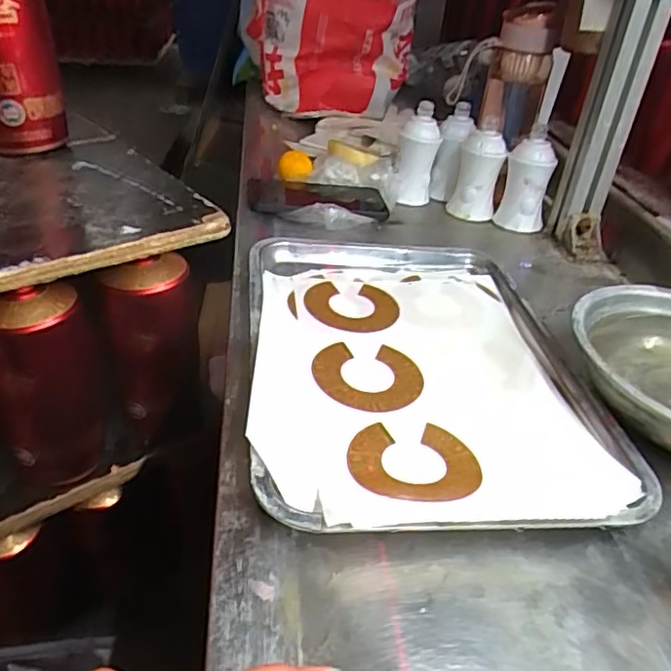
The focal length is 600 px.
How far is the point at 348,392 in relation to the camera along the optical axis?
445 millimetres

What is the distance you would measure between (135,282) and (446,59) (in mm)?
1141

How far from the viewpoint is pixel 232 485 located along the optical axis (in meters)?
0.358

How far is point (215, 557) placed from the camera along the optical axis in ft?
1.047

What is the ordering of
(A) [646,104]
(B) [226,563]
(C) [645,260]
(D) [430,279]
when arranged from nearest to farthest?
(B) [226,563] → (D) [430,279] → (C) [645,260] → (A) [646,104]

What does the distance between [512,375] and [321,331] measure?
0.158 m

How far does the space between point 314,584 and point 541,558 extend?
0.137 meters

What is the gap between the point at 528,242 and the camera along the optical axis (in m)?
0.730

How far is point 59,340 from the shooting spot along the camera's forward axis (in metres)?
0.480

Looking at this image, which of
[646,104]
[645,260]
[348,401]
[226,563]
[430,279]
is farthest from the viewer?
[646,104]

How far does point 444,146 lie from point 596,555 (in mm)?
562

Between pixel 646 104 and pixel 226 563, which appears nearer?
pixel 226 563

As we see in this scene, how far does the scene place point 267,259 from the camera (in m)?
0.574

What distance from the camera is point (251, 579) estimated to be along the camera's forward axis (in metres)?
0.307

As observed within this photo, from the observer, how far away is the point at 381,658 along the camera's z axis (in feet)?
0.949

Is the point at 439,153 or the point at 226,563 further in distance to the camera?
the point at 439,153

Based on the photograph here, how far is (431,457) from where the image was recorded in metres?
0.395

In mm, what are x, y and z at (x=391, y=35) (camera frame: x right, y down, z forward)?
(92, -492, 992)

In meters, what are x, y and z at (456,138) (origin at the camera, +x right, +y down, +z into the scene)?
(0.157, -0.254, 0.782)

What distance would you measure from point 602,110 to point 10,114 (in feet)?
1.919

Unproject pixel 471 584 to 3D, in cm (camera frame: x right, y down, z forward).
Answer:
(7.4, 13.6, 33.0)

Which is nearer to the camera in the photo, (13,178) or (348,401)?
(348,401)

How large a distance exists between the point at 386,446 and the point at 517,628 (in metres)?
0.132
